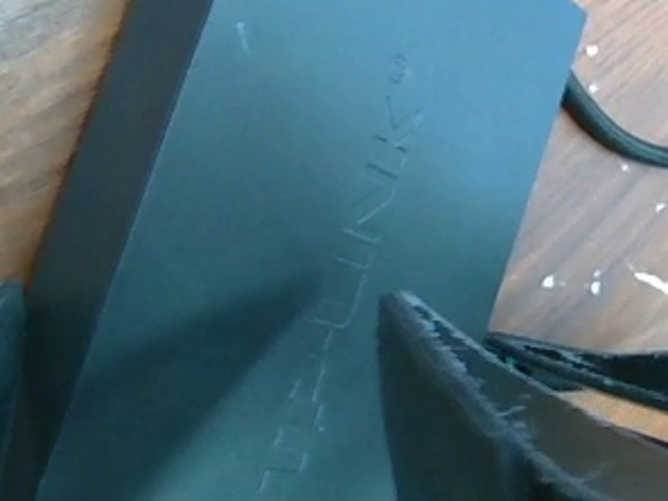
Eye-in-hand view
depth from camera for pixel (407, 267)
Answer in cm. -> 18.0 cm.
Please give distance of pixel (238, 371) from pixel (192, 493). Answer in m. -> 0.022 m.
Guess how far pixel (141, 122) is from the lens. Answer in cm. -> 14.0 cm.
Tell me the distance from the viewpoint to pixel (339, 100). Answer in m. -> 0.157 m.
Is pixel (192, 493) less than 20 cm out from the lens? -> Yep.
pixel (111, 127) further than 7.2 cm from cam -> Yep.
